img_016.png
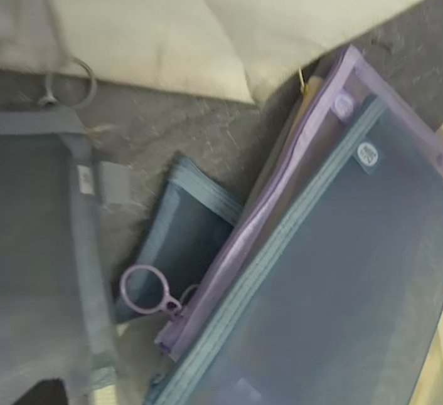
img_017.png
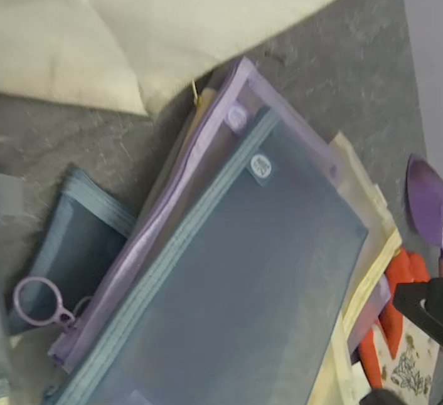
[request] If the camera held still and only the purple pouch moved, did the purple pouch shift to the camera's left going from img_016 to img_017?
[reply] yes
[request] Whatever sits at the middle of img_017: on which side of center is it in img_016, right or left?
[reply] right
